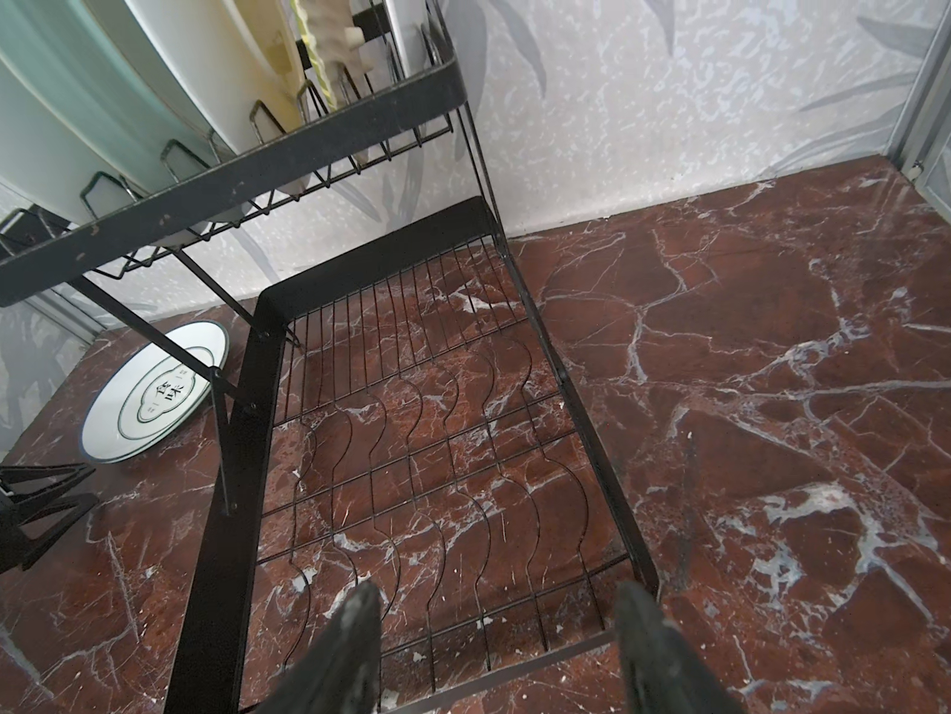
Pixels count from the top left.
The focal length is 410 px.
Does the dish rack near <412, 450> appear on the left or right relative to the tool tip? left
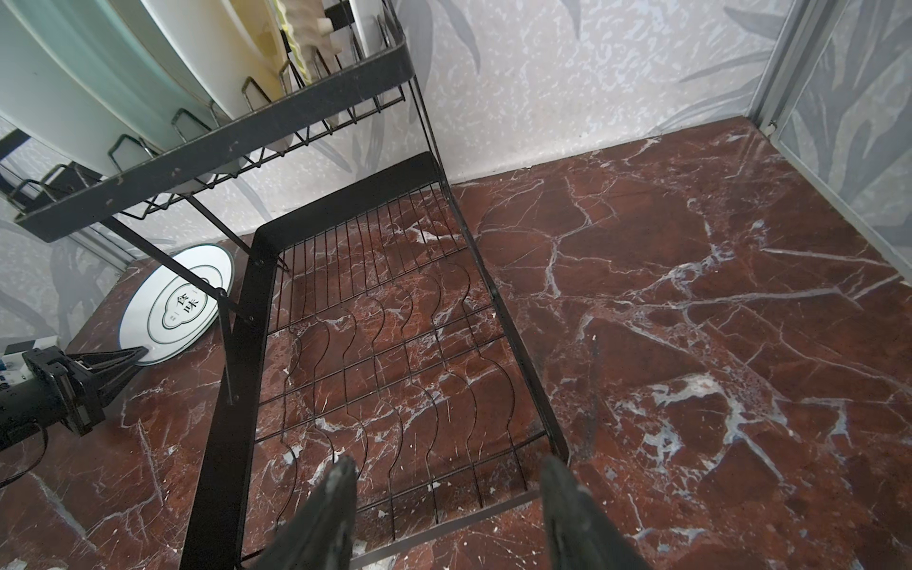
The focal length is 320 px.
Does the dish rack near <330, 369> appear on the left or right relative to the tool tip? left
